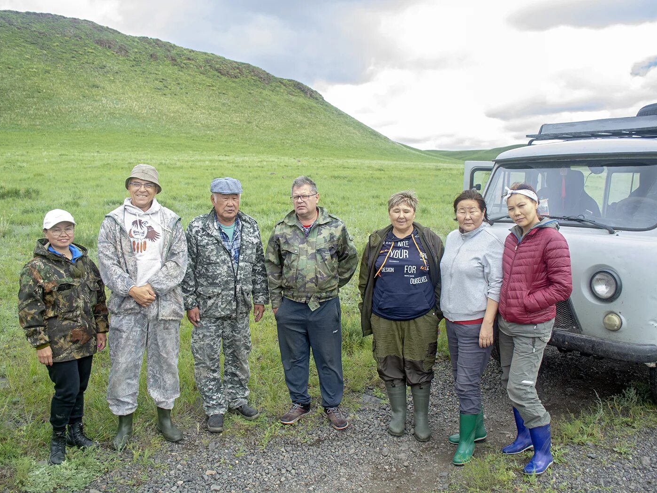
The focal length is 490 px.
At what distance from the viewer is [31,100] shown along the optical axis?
175 ft

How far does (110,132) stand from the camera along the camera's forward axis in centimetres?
4862

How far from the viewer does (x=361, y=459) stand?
150 inches

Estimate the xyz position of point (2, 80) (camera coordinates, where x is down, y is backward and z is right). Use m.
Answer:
(-19.22, -56.13, -37.87)

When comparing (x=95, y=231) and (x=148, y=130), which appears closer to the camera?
(x=95, y=231)

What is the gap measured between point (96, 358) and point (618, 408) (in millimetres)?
5127

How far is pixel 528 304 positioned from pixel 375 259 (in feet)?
4.01

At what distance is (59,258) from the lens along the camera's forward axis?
3.53 meters

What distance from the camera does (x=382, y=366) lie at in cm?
410

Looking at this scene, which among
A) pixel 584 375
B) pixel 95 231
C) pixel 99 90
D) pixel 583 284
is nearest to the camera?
pixel 583 284

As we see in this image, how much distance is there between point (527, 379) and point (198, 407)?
2.86 meters

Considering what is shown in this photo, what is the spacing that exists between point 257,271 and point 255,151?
1735 inches

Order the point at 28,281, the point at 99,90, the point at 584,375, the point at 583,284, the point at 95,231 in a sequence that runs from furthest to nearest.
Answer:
the point at 99,90 > the point at 95,231 > the point at 584,375 > the point at 583,284 > the point at 28,281

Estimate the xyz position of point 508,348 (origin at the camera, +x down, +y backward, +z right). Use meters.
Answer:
(0.79, -3.76, 1.39)

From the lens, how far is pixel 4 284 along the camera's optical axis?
7.05m

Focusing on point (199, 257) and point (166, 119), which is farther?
point (166, 119)

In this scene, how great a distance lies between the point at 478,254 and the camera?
3.68 metres

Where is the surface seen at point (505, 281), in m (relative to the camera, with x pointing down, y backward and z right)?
(0.26, -3.60, 1.31)

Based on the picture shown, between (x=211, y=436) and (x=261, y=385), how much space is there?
89 cm

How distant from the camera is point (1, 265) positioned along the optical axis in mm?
7825

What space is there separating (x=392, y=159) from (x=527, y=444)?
195ft

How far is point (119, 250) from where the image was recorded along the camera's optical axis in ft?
12.2
